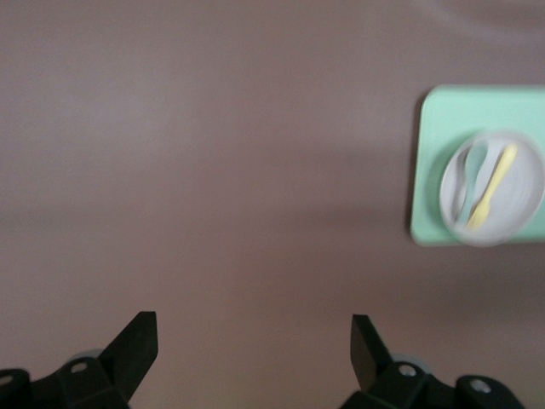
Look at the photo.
Operator: At what distance from the camera does the surface at (130, 291) appear?
[a] 97.4 cm
[b] 56.9 cm
[c] 285.5 cm
[d] 166.8 cm
Robot: [b]
Operator: Does the gap between the lens and the surface at (94, 282) exceed 30 cm?
[a] Yes
[b] No
Robot: [a]
Operator: camera to the surface at (121, 80) distance pls
[a] 360.2 cm
[b] 185.9 cm
[c] 95.9 cm
[d] 49.5 cm
Robot: [d]
Operator: What is the Euclidean distance between the surface at (121, 80) and the surface at (83, 289)?
[a] 35.1 cm
[b] 52.6 cm
Robot: [a]
Operator: depth of the surface at (394, 292)
[a] 37.8 cm
[b] 102.9 cm
[c] 62.4 cm
[d] 169.8 cm
Robot: [c]
Operator: So how far is the surface at (3, 134) from the surface at (130, 291)?
[a] 56.9 cm
[b] 31.1 cm
Robot: [b]
